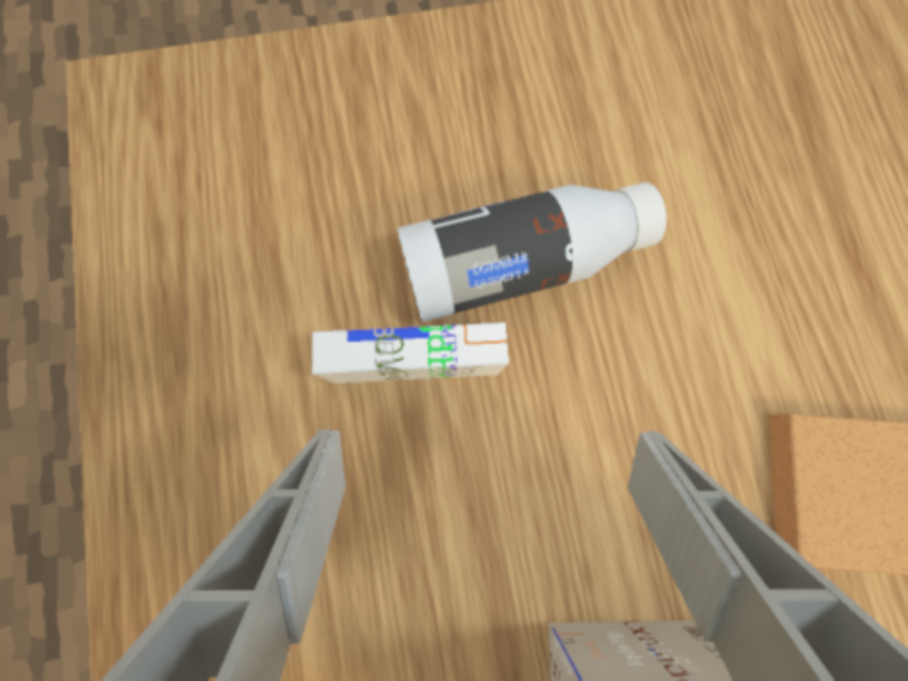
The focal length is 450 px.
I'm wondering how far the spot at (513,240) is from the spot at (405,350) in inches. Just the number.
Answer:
2.6
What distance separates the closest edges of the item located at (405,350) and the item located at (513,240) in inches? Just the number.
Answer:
0.3
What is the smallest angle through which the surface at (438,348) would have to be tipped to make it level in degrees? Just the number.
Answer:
0
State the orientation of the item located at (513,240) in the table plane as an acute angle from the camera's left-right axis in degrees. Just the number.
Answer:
16
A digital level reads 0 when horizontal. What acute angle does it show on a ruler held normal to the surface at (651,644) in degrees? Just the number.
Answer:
0
